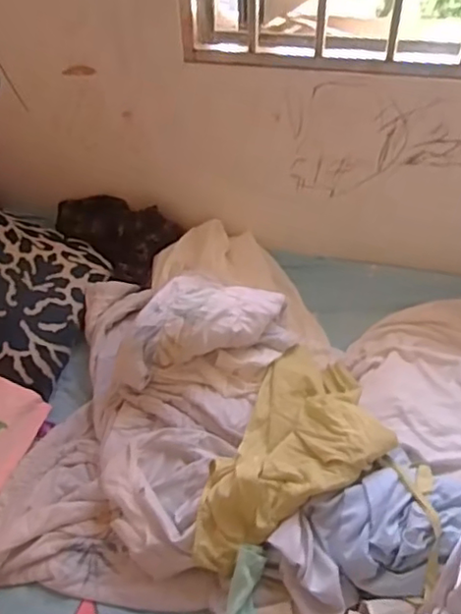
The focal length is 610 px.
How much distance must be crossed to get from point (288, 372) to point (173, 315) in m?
0.234

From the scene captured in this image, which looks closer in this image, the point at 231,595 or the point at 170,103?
the point at 231,595

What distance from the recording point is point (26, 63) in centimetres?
137.1

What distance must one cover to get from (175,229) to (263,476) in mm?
733

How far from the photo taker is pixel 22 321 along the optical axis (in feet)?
4.125

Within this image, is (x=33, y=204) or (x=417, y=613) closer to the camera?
(x=417, y=613)

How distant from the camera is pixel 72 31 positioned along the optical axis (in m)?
1.291

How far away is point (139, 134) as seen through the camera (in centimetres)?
139.3

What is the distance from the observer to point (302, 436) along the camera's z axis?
1018 millimetres

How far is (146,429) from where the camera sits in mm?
1109

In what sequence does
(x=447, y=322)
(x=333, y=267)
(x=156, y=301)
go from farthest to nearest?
1. (x=333, y=267)
2. (x=447, y=322)
3. (x=156, y=301)

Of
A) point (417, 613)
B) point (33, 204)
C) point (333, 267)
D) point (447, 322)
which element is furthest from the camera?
point (33, 204)

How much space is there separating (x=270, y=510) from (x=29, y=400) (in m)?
0.542

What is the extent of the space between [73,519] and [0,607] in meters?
0.181

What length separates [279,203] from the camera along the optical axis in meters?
1.393

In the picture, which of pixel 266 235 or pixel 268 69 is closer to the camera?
pixel 268 69

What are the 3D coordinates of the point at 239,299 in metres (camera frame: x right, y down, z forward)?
(0.015, -0.013, 1.140)

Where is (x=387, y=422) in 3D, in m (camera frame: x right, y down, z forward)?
(0.275, 0.205, 1.077)

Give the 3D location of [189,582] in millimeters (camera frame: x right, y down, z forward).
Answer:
(-66, 445, 951)

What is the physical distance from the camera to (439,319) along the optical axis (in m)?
1.285

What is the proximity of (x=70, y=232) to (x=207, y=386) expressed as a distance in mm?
579

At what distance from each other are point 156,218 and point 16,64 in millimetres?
447

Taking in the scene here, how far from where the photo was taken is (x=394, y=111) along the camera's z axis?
119.9 cm
